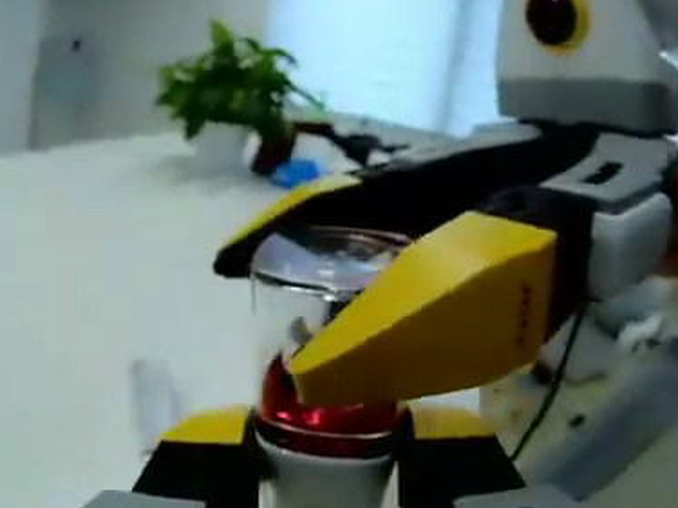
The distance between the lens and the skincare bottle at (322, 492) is 3.3 inches.
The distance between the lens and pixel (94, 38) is 83.3 inches.
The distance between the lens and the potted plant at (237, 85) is 32.1 inches.
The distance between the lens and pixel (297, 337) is 3.0 inches.
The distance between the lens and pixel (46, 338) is 9.9 inches.
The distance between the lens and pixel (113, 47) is 84.1 inches.
